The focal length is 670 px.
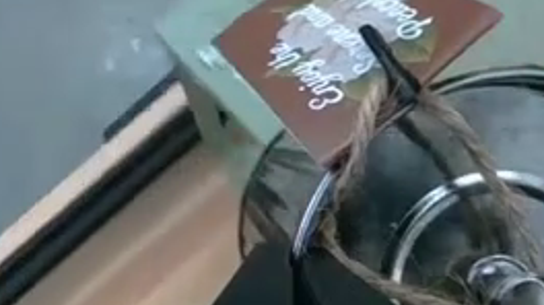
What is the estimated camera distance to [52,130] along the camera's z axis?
131.4 centimetres

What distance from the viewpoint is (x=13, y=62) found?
1368 mm

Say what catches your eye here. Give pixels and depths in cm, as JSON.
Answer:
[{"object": "silvery round jar", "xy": [501, 256], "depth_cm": 13.3}]

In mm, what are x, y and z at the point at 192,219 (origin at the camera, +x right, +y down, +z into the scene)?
(-52, 43, 431)

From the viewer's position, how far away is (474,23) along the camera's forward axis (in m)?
0.120

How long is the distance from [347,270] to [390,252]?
41mm

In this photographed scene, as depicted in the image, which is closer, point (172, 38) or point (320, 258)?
point (320, 258)

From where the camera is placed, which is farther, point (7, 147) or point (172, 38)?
point (7, 147)

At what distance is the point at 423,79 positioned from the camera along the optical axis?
0.114 meters

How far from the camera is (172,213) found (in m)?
0.433

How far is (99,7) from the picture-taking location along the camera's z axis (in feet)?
4.525

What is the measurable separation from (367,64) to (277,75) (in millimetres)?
17

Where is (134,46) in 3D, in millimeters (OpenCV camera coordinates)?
(-280, -215, 1345)

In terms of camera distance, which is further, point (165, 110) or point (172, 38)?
point (165, 110)

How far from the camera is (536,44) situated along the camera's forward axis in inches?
11.05

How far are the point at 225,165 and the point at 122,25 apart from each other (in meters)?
1.007

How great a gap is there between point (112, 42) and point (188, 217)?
999 mm

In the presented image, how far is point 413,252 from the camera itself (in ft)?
0.441
